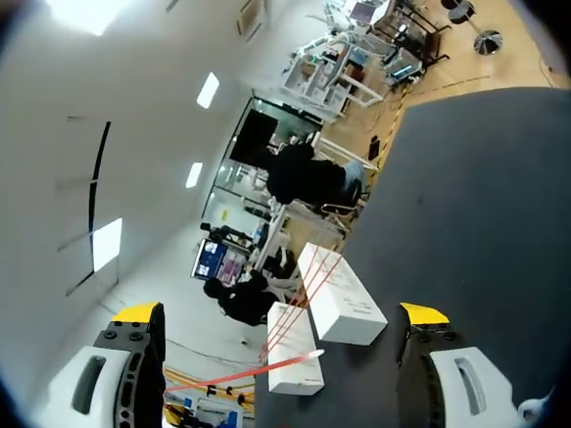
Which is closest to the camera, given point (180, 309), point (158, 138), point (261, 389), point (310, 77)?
point (261, 389)

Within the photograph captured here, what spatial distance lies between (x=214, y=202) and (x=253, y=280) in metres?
4.072

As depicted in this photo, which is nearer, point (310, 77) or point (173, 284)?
point (173, 284)

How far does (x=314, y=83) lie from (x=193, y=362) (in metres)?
5.421

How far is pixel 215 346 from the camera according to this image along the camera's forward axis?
2.338 metres

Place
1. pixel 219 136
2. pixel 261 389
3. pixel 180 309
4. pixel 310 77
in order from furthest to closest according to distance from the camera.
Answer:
pixel 219 136, pixel 310 77, pixel 180 309, pixel 261 389

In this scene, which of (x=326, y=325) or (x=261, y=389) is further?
(x=261, y=389)

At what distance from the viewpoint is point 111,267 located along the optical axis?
2.134m

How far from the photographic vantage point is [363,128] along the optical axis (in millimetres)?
2716

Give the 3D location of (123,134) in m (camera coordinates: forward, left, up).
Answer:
(1.600, 1.734, 0.871)

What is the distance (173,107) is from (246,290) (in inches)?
103.15

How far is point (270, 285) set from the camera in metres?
2.146

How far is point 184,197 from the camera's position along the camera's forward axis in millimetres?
4471

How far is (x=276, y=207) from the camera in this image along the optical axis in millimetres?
2084

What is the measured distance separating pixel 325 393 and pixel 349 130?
3.687m

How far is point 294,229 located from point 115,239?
3.408 meters

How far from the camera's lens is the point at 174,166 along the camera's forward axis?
10.906 ft

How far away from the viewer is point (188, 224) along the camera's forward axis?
5.407 metres

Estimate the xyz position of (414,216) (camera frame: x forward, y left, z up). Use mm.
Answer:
(339, -246, -4)

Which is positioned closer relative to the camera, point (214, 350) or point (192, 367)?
point (192, 367)

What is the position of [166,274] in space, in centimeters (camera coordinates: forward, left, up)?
(324.0, 217.9, -111.2)

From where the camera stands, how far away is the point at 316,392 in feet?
1.133

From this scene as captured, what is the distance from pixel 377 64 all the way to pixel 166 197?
4.798m
